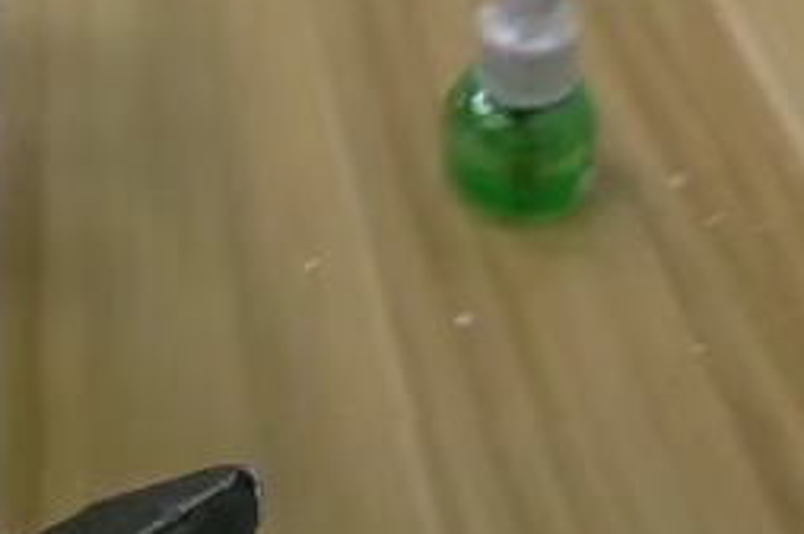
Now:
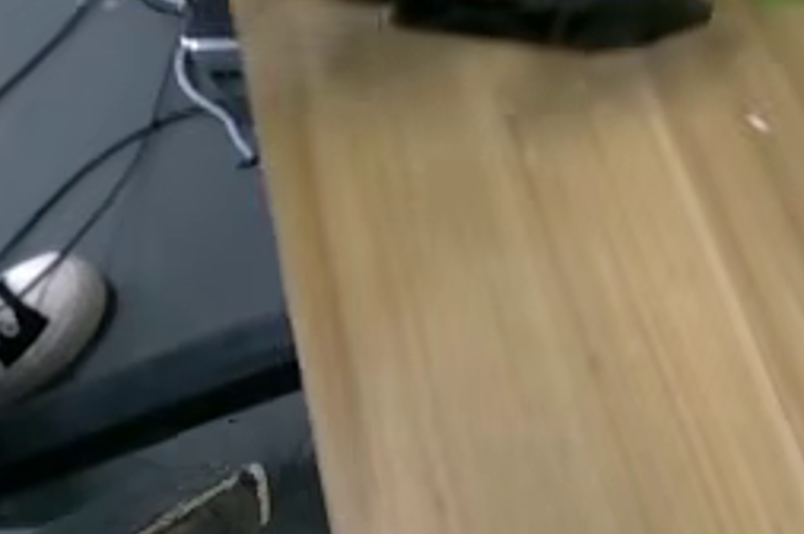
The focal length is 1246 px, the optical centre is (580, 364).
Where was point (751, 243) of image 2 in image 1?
[440, 421]
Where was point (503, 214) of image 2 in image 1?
[218, 359]
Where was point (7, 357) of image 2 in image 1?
out of view
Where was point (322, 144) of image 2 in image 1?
[52, 266]
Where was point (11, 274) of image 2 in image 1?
out of view
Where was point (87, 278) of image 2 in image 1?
out of view
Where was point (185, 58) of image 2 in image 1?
out of view
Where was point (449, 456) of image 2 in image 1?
out of view
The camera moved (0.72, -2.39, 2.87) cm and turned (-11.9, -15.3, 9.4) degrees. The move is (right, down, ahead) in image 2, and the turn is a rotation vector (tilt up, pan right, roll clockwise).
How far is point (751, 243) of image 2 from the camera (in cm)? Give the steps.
In image 1: (440, 421)
Lens distortion: small
With the camera's turn undone = (440, 421) rotated by (11.9, 15.3, -9.4) degrees = (765, 154)
Shift in y = 154 − 243 = -89 px
Pixels from centre = 154 − 364 = -210 px
Depth = (focal length × move down − pixels from centre × move ahead) / shift = (1246 × (-2.39) − (-210) × 2.87) / (-89) = (-2977.94 − (-602.7)) / (-89) = -2375.24 / (-89) = 26.7 cm
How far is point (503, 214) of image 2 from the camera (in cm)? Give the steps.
In image 1: (218, 359)
Lens distortion: small
With the camera's turn undone = (218, 359) rotated by (11.9, 15.3, -9.4) degrees = (540, 133)
Shift in y = 133 − 214 = -81 px
Pixels from centre = 133 − 364 = -231 px
Depth = (focal length × move down − pixels from centre × move ahead) / shift = (1246 × (-2.39) − (-231) × 2.87) / (-81) = (-2977.94 − (-662.97)) / (-81) = -2314.97 / (-81) = 28.6 cm
